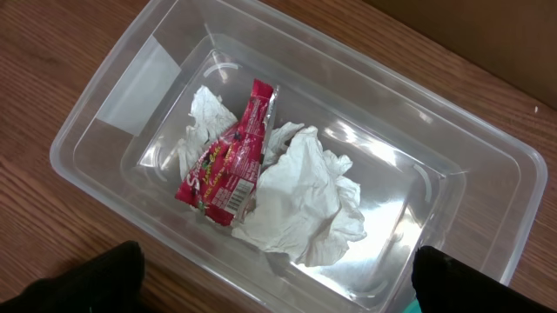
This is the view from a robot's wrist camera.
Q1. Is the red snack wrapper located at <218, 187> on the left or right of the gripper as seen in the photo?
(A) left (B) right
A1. A

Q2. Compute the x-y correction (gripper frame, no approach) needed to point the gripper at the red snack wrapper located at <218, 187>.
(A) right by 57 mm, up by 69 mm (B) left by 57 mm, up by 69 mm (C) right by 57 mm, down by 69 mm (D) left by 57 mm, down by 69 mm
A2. D

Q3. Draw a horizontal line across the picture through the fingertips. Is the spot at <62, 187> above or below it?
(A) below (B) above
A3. B

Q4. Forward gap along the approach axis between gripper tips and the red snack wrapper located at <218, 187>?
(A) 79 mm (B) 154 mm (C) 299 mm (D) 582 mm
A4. B

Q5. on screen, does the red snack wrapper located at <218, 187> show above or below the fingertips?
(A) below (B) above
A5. B

